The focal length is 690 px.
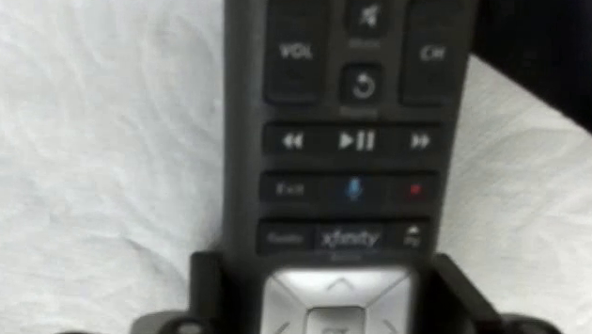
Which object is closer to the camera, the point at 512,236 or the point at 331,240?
the point at 331,240

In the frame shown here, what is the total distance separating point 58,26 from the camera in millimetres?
149

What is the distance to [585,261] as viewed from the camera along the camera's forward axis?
0.608 ft

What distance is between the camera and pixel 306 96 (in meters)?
0.144

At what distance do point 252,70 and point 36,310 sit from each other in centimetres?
7.8

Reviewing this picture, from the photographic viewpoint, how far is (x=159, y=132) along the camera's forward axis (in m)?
0.157

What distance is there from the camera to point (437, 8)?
0.147 meters

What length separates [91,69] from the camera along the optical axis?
152 mm

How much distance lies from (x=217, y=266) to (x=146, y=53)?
50 mm

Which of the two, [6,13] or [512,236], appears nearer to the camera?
[6,13]

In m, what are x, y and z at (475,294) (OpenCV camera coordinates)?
(0.036, 0.027, 0.148)

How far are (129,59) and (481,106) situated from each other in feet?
0.272

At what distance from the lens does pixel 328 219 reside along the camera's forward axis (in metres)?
0.150

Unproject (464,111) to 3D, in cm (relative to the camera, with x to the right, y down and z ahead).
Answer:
(3.9, -1.3, 17.1)

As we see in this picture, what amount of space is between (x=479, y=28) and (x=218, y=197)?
8.1cm

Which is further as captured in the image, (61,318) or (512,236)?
(512,236)

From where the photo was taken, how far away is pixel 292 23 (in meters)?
0.140

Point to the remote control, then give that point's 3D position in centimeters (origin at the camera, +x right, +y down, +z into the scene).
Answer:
(353, 96), at (1.1, -1.4, 14.7)
